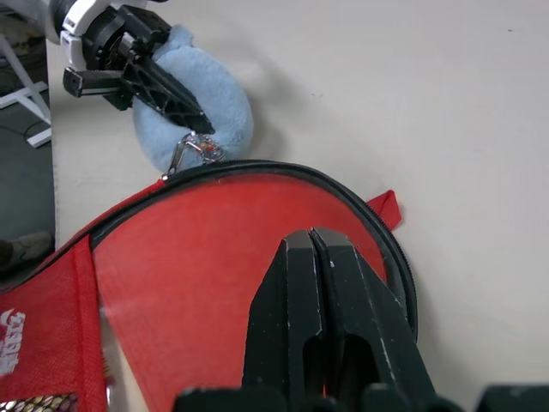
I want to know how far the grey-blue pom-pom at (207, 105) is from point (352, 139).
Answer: 11.5 centimetres
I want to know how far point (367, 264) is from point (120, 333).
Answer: 13.4 centimetres
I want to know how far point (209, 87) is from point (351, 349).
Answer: 20.0 centimetres
